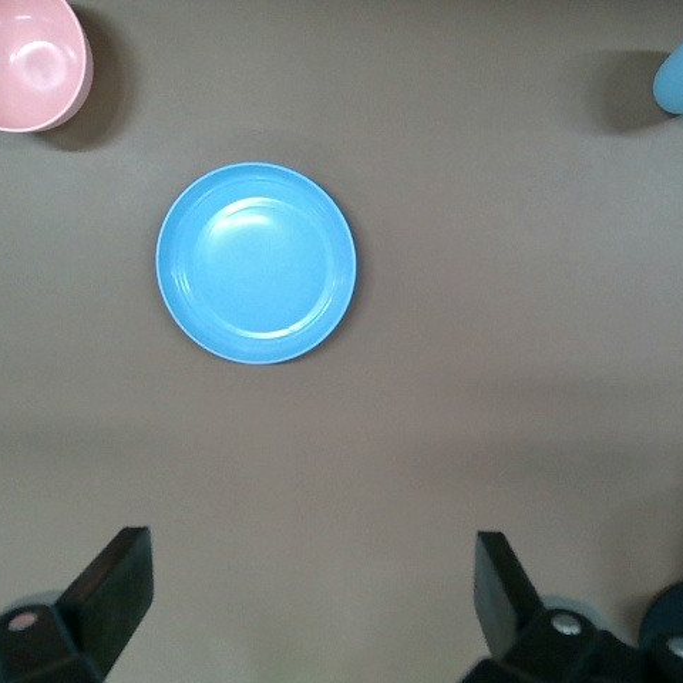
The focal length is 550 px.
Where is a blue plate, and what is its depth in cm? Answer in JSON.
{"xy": [256, 262], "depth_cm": 56.2}
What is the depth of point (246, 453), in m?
0.60
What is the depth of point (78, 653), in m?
0.10
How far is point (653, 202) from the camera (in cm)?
55.4
